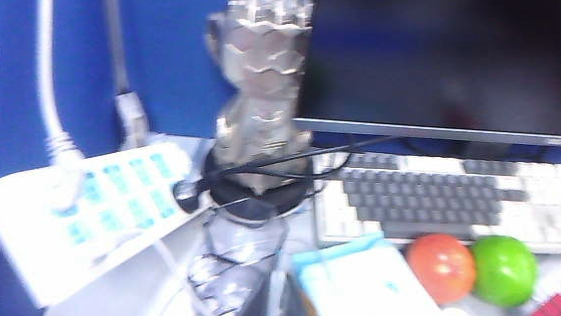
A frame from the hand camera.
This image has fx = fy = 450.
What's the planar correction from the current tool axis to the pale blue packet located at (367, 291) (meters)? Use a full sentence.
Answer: The alignment correction needed for the pale blue packet located at (367, 291) in the gripper frame is 0.057 m to the right and 0.336 m down.
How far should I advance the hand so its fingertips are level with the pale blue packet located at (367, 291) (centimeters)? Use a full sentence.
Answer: The fingertips would come level with the pale blue packet located at (367, 291) after a forward move of 26.0 cm.
